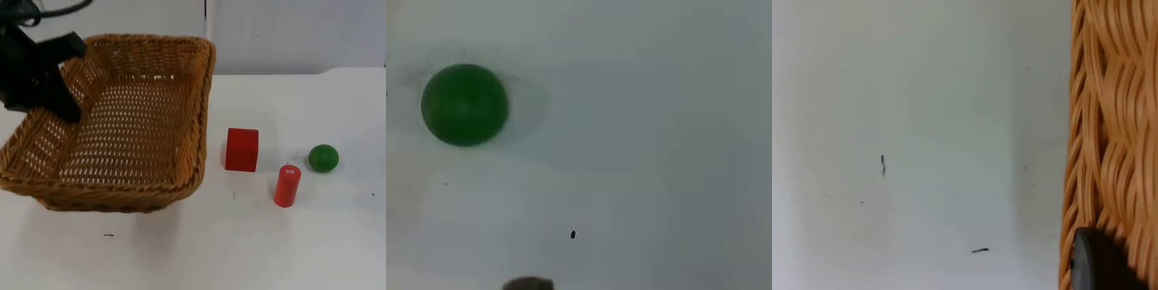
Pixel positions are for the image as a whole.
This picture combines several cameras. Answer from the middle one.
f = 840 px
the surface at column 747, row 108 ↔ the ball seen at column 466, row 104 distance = 0.151 m.
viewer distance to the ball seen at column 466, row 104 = 0.421 m.
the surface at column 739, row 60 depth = 0.468 m.
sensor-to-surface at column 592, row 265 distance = 0.427 m.
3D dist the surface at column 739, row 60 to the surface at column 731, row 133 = 0.045 m.
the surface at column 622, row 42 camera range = 0.474 m.
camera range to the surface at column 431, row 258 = 0.431 m.
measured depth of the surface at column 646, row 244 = 0.431 m.
